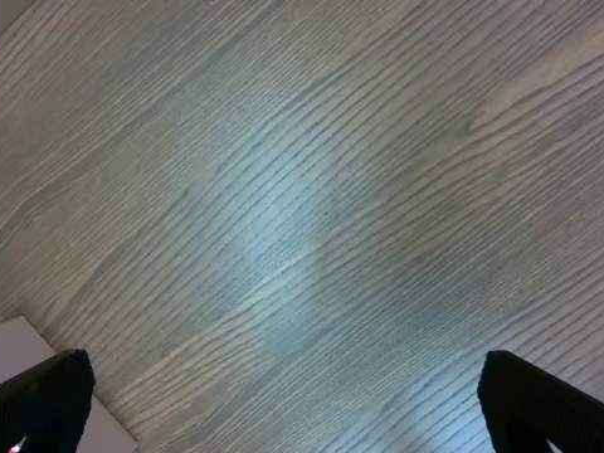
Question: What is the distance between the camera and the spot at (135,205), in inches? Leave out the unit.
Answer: 16.1

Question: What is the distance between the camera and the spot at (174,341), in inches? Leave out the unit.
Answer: 16.2

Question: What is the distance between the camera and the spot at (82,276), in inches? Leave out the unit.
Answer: 16.4

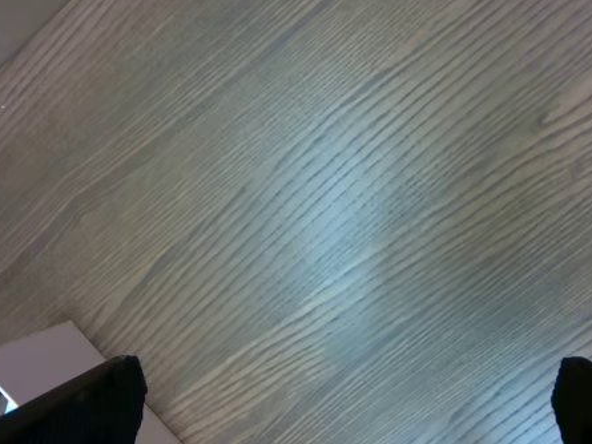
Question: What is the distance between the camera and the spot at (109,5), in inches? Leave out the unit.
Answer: 17.4

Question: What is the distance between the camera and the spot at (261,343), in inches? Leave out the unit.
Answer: 16.5

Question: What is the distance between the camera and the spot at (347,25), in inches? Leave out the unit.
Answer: 15.3

